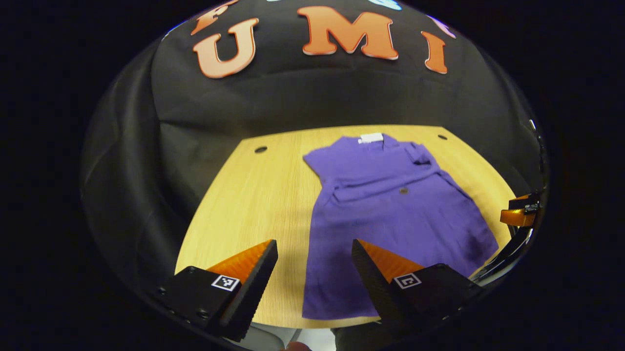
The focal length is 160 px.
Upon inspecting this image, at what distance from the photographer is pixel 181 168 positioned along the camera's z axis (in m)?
0.776

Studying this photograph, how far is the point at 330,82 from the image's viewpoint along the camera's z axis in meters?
0.533

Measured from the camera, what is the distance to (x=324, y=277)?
22.9cm

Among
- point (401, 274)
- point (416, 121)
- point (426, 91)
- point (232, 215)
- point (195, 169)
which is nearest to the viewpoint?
point (401, 274)

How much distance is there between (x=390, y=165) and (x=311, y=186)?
0.266 m

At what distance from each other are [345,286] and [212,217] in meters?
0.395

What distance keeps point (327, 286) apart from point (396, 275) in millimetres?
196

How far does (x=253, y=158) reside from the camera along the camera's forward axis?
2.026 ft

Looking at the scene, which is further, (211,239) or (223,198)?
(223,198)

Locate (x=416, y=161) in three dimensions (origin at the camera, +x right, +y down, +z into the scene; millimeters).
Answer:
(355, -68, 443)

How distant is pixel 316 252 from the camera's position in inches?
10.81

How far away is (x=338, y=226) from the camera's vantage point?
31.3 centimetres

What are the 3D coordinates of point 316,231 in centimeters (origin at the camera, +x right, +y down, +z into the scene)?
(0.9, 12.7, 31.1)

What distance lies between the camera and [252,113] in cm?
64.7

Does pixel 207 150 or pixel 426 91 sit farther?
pixel 207 150

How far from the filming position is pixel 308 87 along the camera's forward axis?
0.553 meters

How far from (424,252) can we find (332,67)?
73.1 cm

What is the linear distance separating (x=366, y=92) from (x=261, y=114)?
0.500m

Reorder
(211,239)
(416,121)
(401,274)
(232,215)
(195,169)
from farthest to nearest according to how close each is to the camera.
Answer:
1. (195,169)
2. (416,121)
3. (232,215)
4. (211,239)
5. (401,274)

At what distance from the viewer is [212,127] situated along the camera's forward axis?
0.677 meters

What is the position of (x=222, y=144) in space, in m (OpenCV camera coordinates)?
(-0.511, -0.223, 0.777)

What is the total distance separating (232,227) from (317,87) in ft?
2.153

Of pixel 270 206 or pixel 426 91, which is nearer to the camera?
pixel 270 206
